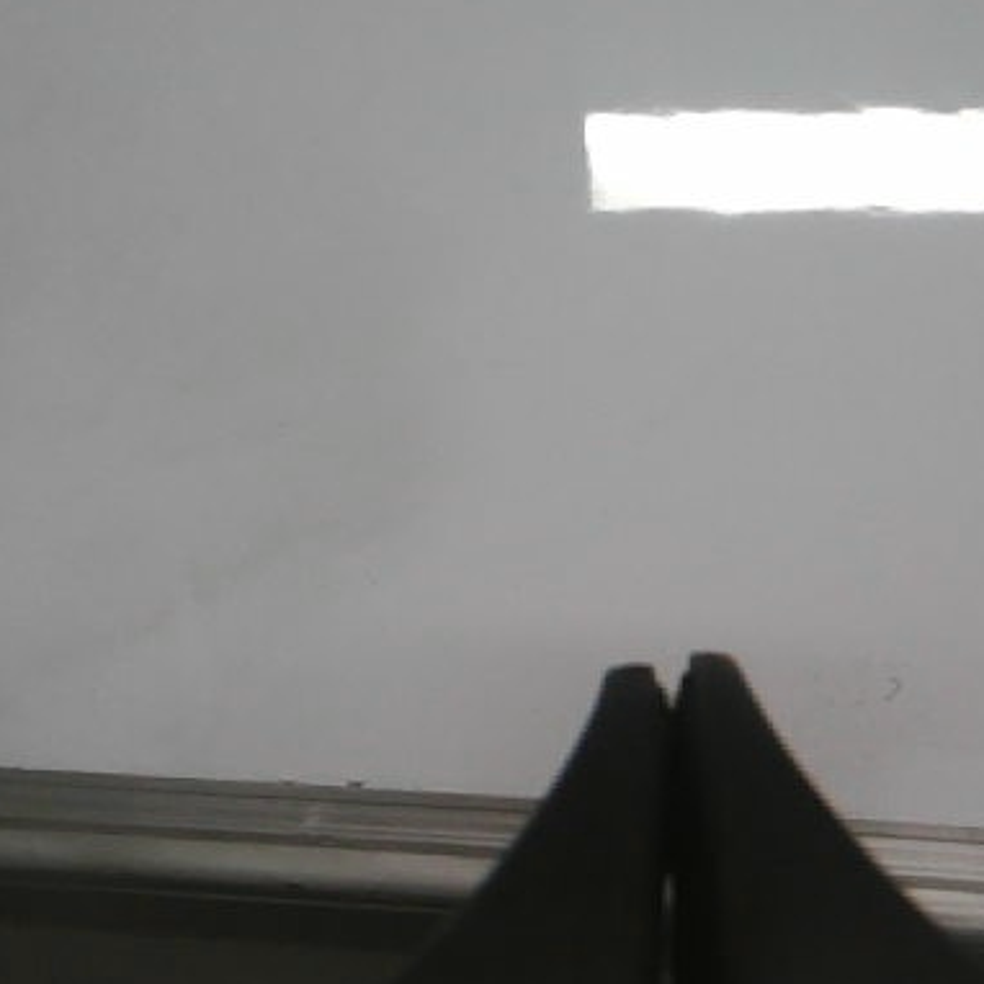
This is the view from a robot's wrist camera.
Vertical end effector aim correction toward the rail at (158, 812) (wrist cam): down
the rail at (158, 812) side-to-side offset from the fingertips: 0.103 m left
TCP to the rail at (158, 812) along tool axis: 0.113 m
